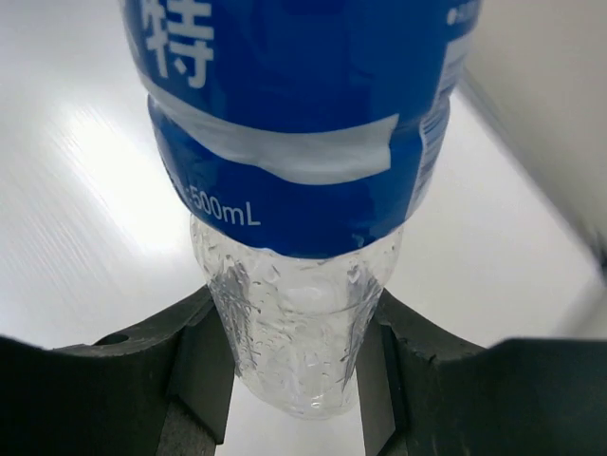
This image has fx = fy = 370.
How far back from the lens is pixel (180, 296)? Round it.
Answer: approximately 0.36m
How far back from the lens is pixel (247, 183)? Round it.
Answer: approximately 0.07m
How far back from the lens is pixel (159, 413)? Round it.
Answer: approximately 0.06m
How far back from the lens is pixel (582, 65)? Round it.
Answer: approximately 0.43m
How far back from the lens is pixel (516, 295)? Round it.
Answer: approximately 0.47m
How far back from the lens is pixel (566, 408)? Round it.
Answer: approximately 0.03m
